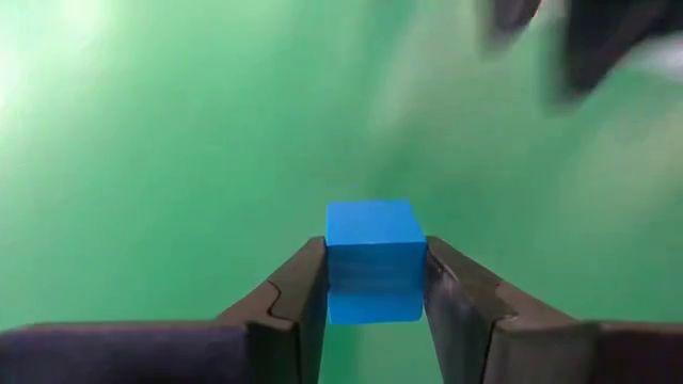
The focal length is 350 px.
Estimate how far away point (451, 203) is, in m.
0.204
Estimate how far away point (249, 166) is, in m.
0.198
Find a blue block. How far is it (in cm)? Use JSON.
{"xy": [376, 241], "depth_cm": 9.7}
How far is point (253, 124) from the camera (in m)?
0.213
